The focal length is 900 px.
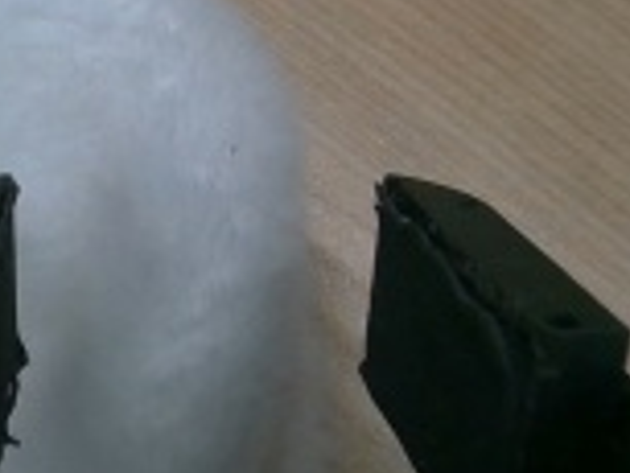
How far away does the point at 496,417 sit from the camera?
0.079 meters

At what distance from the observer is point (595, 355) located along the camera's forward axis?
0.243 ft

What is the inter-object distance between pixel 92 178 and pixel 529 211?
2.58 inches

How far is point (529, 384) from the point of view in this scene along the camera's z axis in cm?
7.4

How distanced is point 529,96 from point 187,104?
0.052 m

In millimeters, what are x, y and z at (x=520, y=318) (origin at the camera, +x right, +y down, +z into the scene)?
(16, 6, 76)

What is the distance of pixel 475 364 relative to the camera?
0.081 meters

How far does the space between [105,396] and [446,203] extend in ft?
0.203

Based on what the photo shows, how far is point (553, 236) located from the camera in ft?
0.470

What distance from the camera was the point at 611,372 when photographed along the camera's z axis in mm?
75

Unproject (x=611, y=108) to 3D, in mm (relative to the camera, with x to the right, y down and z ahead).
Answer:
(44, -20, 147)

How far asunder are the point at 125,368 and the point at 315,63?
0.180ft

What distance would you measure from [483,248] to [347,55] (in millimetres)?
64

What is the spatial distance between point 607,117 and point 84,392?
0.292 feet

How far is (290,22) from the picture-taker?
14.1cm

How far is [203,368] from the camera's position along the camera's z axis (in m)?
0.132

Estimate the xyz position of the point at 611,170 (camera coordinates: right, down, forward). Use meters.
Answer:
(0.043, -0.010, 0.146)

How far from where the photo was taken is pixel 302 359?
13.5cm
